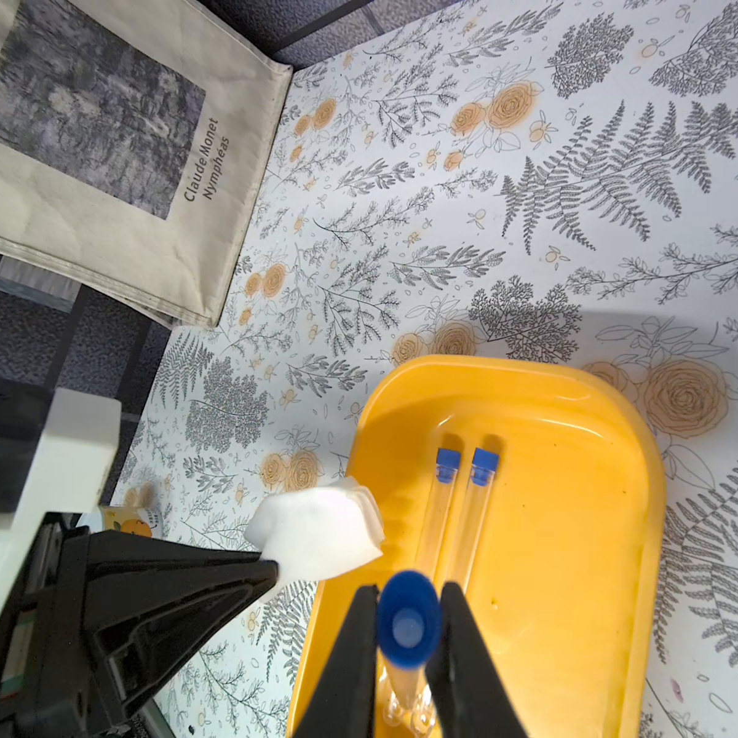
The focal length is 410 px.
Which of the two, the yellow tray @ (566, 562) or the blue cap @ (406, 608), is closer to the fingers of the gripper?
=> the blue cap
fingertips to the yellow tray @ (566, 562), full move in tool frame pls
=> right by 8.9 cm, down by 10.0 cm, forward by 9.7 cm
